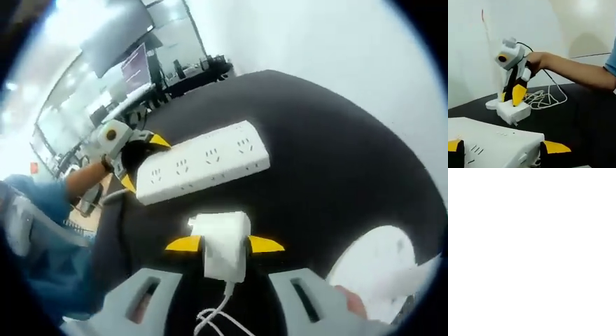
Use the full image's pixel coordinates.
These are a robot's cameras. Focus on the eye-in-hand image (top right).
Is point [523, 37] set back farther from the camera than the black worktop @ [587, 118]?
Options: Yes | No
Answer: Yes
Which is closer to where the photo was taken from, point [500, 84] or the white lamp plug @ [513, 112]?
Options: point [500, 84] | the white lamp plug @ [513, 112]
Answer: the white lamp plug @ [513, 112]
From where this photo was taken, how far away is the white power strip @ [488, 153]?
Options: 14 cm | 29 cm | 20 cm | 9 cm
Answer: 9 cm
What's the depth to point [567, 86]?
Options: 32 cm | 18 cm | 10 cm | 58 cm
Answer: 58 cm
